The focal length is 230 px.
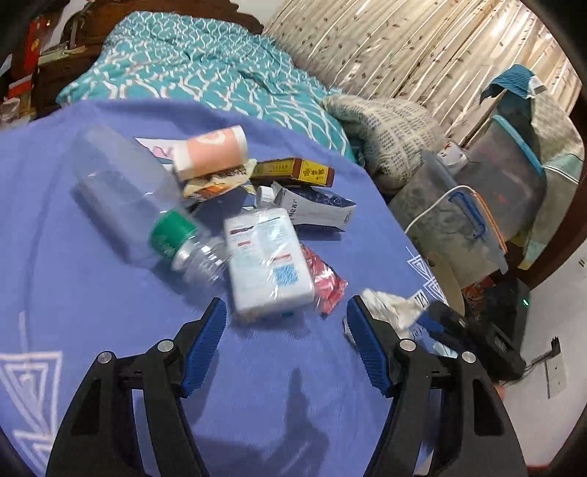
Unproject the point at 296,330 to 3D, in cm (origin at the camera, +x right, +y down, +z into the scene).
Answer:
(0.8, 7.6, 19.7)

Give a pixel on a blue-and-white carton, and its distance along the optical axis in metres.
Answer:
[316,209], 0.259 metres

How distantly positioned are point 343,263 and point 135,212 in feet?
0.820

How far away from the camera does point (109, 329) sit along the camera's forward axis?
0.378 feet

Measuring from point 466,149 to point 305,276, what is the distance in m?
1.301

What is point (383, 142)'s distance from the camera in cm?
60.0

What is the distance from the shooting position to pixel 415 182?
0.613 metres

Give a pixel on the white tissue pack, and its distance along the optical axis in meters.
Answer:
[270, 264], 0.177 meters

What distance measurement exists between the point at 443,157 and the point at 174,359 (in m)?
0.741

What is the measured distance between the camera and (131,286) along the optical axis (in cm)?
14.3

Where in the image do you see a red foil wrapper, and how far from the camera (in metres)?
(327, 281), 0.234 metres

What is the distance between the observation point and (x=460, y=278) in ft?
1.847

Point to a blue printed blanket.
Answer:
(92, 294)

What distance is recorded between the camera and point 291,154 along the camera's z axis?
428mm

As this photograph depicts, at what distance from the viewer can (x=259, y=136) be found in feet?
1.296

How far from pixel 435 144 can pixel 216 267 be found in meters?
0.934

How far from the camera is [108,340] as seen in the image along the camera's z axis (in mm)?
110

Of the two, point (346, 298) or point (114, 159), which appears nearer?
point (114, 159)

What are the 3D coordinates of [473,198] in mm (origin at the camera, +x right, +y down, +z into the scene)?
(521, -136, 462)

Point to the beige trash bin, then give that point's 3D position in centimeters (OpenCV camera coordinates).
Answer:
[449,283], at (49.6, 10.9, 55.5)

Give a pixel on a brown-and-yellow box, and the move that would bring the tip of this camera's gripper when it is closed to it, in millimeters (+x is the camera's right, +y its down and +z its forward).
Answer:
(294,171), offset (6, -113, 91)

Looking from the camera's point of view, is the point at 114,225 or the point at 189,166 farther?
the point at 189,166

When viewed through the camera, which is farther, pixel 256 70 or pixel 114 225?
pixel 256 70
